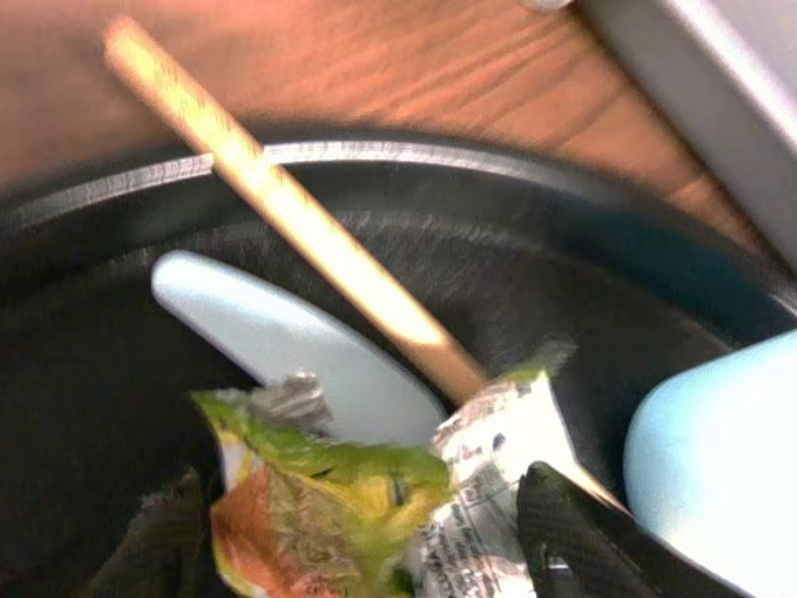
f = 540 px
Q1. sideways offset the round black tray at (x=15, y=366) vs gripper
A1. 69 mm left.

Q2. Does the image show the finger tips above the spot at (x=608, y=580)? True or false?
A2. True.

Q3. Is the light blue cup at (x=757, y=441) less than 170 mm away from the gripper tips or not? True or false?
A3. True.

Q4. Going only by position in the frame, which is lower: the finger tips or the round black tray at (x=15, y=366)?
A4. The finger tips.

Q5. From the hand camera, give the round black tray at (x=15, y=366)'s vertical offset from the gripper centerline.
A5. 13 mm up.

